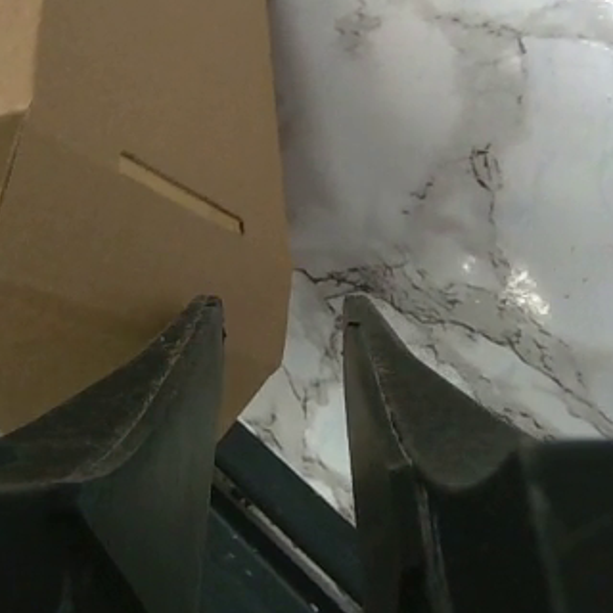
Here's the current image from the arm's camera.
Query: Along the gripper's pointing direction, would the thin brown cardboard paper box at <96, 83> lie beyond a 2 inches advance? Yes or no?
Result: No
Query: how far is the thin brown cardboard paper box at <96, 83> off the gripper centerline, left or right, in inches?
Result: left by 1.3
